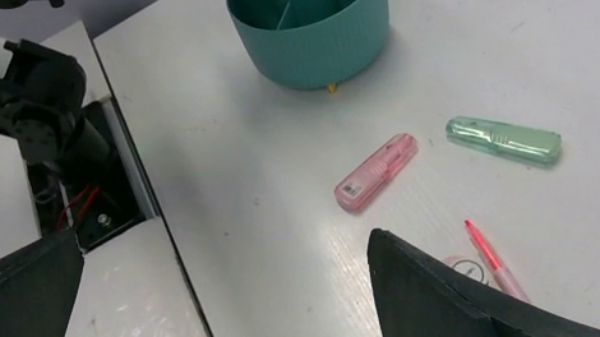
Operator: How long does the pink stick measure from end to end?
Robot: roughly 8.8 cm
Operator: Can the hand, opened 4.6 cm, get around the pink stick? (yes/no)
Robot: yes
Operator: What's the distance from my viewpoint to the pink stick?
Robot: roughly 41.8 cm
